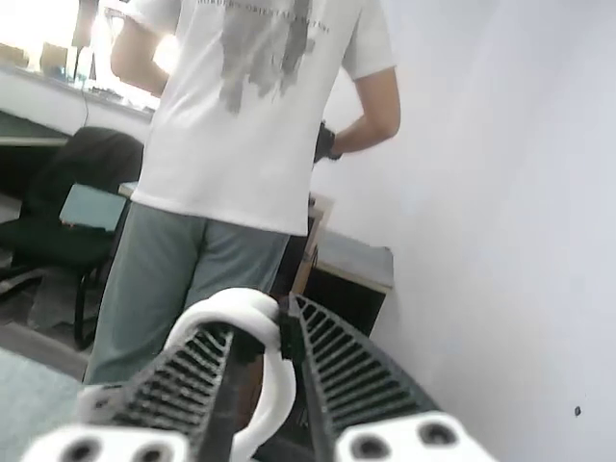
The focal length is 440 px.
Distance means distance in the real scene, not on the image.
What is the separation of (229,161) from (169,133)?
12.9cm

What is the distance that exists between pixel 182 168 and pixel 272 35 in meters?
0.30

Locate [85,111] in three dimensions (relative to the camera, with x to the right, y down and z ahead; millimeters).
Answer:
(-1151, -619, 2333)

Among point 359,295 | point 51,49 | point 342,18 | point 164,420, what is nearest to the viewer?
point 164,420

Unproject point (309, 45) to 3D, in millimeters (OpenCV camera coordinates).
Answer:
(14, -342, 824)

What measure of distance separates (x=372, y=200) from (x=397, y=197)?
0.11 m

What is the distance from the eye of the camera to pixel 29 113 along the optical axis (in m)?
2.37

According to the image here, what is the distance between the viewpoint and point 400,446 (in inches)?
2.83

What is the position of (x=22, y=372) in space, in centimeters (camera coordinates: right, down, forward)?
(-37.9, 19.5, 59.3)

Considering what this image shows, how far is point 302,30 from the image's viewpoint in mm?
811

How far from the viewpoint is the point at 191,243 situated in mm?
909

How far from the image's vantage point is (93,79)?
7.521 feet

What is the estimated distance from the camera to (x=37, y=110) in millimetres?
2362

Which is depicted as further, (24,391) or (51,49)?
(51,49)

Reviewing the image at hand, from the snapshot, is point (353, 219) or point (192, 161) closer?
point (192, 161)

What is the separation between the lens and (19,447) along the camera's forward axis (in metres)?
0.48

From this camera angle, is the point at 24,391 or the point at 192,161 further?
the point at 192,161

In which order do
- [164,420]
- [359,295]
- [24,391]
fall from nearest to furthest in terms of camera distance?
[164,420]
[24,391]
[359,295]

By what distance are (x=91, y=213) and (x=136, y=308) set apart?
1.14m

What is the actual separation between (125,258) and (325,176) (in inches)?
48.72

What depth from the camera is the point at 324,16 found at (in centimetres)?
81.2

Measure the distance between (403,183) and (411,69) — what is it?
481 mm

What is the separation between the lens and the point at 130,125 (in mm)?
2305
